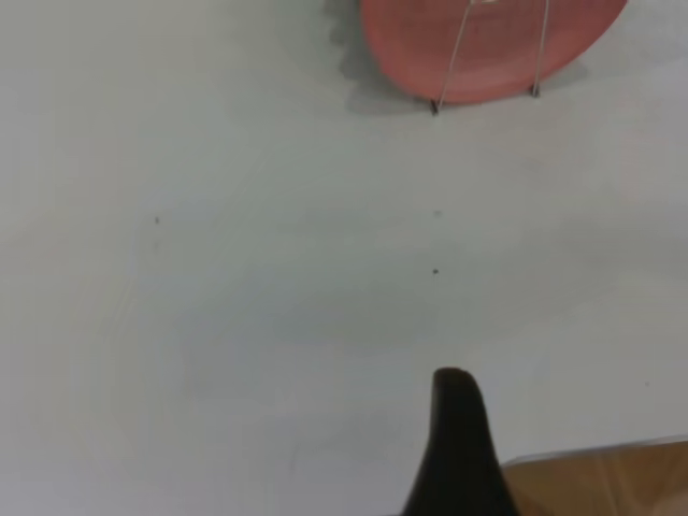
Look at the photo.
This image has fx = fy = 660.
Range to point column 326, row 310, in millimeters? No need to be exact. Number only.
471
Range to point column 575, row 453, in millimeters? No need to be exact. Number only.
420
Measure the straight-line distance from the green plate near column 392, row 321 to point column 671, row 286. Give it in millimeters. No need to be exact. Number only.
Green plate not found
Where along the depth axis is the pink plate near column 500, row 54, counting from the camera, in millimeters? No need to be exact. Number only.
526
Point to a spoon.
Not in the image
